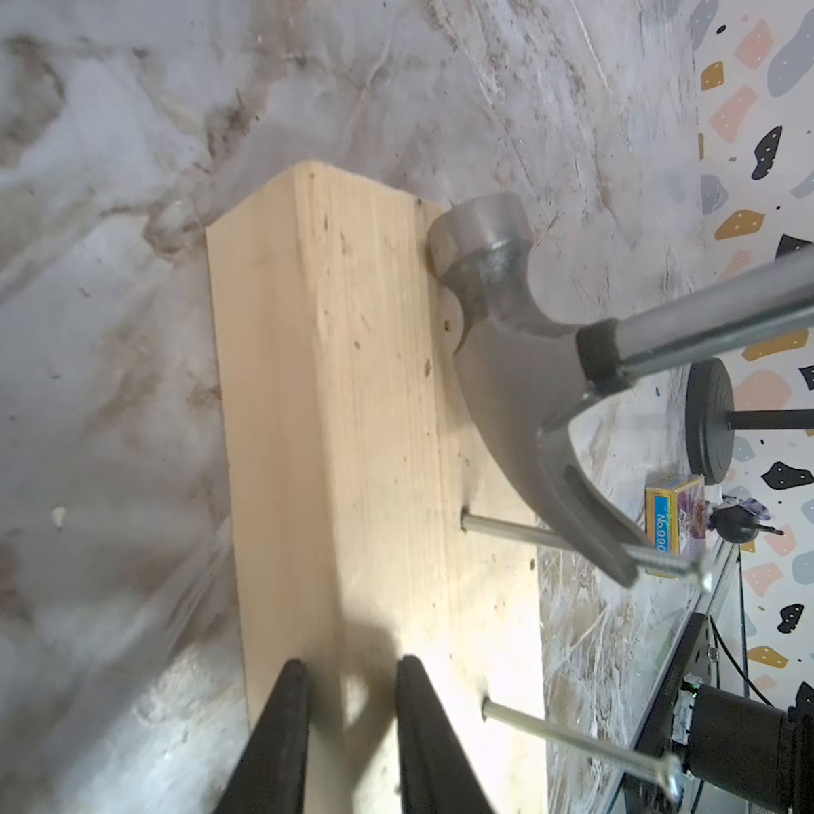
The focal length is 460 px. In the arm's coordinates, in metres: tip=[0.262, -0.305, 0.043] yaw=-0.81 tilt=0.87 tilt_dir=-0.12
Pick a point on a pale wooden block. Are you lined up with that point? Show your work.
Pale wooden block: pixel (342, 423)
Spot straight below the gripper: (350, 681)
Error right in the image ≈ -0.007 m
Error up in the image ≈ 0.049 m
Image right, in the arm's axes = (cos(yaw), sin(yaw)) = (cos(-0.81), sin(-0.81)) = (0.689, -0.724)
Image up, in the arm's axes = (-sin(yaw), cos(yaw)) = (0.724, 0.689)
Move = error right × image right + error up × image up = -0.007 × (0.689, -0.724) + 0.049 × (0.724, 0.689) = (0.031, 0.039) m
Goal = tip + move = (0.262, -0.305) + (0.031, 0.039) = (0.293, -0.266) m
Length of the move = √(0.031² + 0.039²) = 0.050 m
Lined up (within 0.02 m)? 0.050 ≥ 0.02, so no
